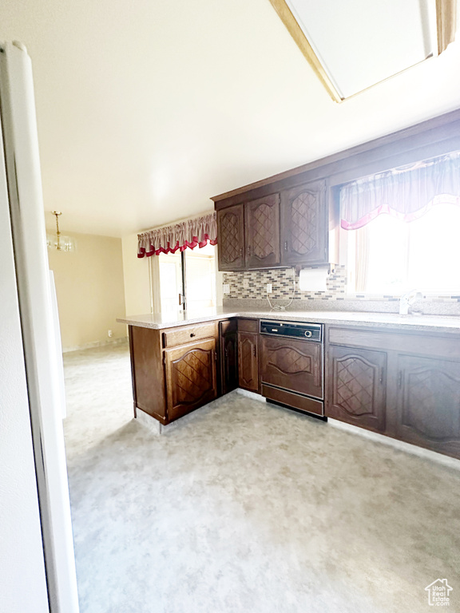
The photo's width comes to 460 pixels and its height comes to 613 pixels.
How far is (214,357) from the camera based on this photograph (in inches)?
97.0

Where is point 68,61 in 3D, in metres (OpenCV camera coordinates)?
(-0.81, -1.22, 1.28)

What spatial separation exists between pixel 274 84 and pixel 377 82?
558 mm

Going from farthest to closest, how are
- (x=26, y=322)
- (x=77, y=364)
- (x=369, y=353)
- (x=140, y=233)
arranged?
(x=140, y=233) > (x=77, y=364) > (x=369, y=353) > (x=26, y=322)

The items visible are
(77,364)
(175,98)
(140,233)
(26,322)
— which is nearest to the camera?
(26,322)

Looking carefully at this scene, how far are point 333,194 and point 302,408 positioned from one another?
199cm

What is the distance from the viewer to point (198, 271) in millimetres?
4863

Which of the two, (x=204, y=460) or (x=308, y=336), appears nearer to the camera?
(x=204, y=460)

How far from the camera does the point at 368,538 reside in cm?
121

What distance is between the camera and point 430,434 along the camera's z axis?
1693 mm

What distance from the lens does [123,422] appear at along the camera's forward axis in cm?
234

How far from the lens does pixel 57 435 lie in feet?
2.22

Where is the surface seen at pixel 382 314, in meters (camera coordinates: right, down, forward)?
(1.31, 0.07, 2.21)

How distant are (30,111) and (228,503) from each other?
1.82 meters

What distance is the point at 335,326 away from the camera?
2.05m

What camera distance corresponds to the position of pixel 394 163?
2002mm

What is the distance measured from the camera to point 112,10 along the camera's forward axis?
3.42 ft

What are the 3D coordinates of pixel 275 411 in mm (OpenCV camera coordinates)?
(440, 1007, 2461)

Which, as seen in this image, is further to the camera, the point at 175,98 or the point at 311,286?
the point at 311,286

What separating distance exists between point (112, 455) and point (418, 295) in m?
2.65

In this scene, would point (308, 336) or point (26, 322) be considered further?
point (308, 336)

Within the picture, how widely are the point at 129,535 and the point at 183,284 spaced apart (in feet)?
12.4

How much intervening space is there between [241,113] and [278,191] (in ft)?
3.43
